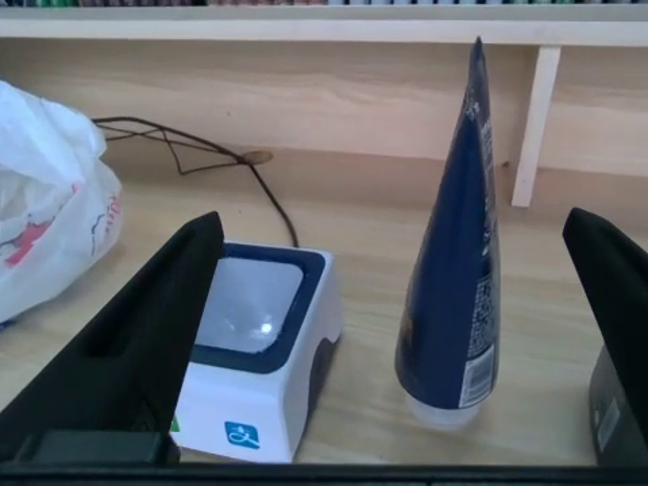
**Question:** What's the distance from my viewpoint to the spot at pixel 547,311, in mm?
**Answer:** 312 mm

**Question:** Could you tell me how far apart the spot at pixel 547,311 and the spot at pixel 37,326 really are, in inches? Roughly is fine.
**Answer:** 15 in

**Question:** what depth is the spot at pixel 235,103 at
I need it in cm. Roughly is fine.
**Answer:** 60 cm

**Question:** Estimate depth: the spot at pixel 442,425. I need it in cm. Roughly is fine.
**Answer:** 25 cm

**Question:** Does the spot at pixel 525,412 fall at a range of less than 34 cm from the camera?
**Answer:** yes

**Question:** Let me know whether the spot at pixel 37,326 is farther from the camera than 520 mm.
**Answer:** no

